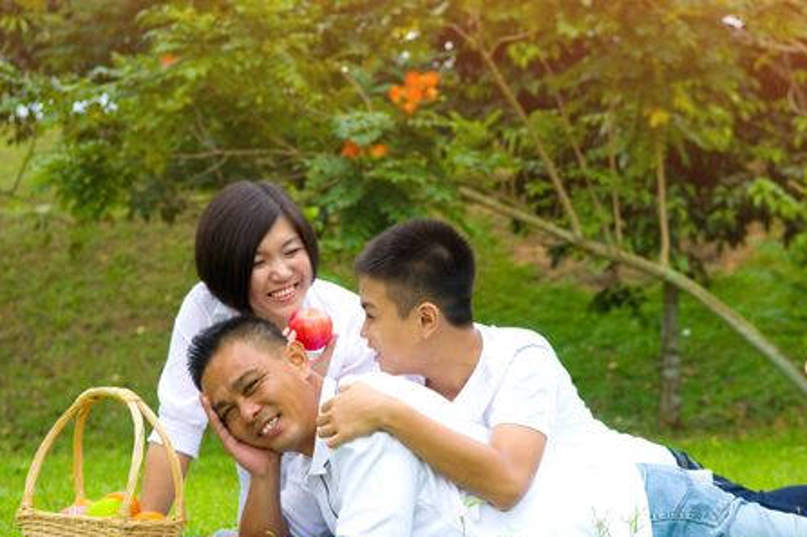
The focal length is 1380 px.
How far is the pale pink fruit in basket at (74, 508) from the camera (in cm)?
472.7
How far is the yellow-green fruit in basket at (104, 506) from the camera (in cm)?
467.8
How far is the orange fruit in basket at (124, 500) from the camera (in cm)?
462.9
